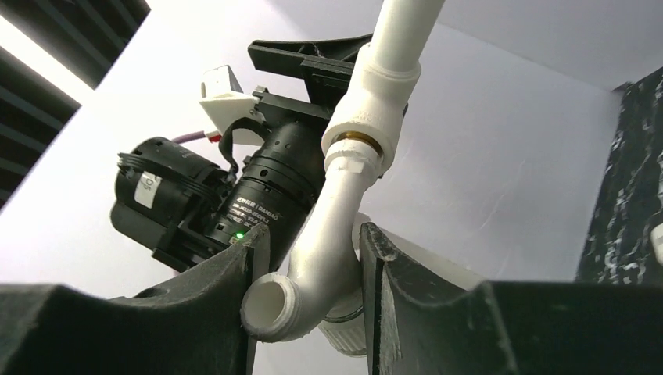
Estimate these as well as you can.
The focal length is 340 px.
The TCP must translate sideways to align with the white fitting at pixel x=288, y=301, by 0.2 inches left.
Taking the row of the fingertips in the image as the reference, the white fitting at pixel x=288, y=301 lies below it.
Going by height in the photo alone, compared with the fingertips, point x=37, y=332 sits lower.
